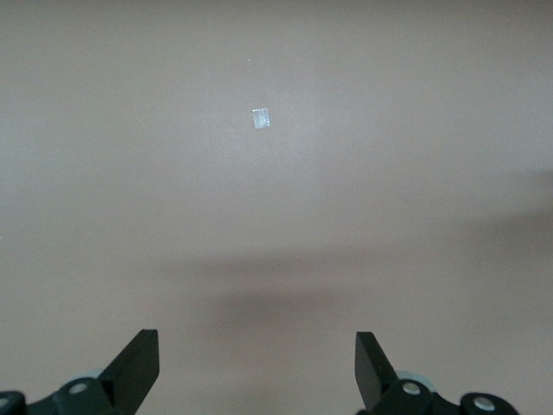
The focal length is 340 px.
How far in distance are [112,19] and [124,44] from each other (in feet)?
0.133

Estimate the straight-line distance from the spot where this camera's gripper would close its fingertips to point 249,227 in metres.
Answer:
0.391

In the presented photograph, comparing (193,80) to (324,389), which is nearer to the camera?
(193,80)

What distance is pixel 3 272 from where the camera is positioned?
21.92 inches

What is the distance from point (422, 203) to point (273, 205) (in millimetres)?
247

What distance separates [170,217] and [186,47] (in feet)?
0.883

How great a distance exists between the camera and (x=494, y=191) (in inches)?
21.65

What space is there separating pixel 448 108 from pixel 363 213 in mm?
214

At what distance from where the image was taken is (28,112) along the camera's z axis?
1.727 feet

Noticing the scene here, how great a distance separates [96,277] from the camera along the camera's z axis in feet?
1.835

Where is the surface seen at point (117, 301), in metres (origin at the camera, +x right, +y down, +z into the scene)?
(-0.275, 0.153, 0.564)

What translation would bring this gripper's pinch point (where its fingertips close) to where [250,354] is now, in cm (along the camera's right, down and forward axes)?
(-4.0, 18.6, 41.4)

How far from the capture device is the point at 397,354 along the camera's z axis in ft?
1.901

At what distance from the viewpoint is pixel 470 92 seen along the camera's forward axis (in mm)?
530

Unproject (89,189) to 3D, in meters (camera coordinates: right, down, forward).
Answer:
(-0.309, -0.035, 0.542)

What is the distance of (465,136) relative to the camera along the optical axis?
53.8 centimetres

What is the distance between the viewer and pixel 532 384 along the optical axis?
0.592 m

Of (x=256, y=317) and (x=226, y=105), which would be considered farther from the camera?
(x=256, y=317)

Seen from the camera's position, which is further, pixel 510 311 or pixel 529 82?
pixel 510 311

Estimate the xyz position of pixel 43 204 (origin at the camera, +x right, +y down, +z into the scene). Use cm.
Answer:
(-38.6, -1.1, 54.4)

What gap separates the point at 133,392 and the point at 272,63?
19.63 inches

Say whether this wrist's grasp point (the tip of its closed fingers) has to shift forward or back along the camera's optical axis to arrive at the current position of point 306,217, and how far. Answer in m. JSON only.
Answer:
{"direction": "forward", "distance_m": 0.387}

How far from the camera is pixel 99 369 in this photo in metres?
0.572

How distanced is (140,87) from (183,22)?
12.1 cm

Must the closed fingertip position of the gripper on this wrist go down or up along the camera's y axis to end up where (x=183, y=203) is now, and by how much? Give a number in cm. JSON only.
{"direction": "up", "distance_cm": 7.5}
